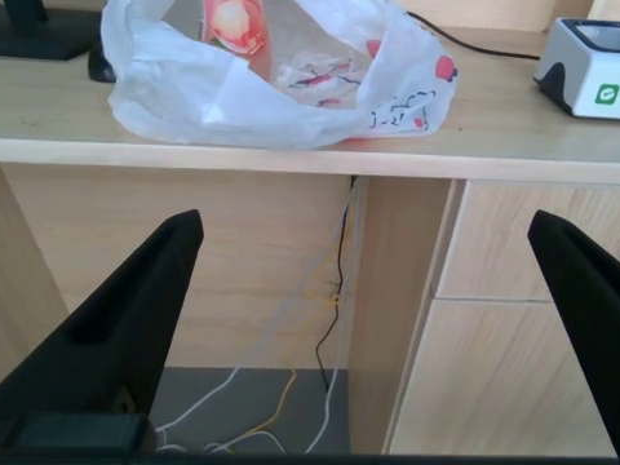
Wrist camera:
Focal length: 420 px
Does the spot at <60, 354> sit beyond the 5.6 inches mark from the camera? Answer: No.
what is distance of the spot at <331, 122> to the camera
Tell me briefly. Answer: The spot at <331, 122> sits about 9.9 inches away.
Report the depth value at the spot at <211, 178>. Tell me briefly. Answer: Roughly 34.3 inches from the viewpoint.
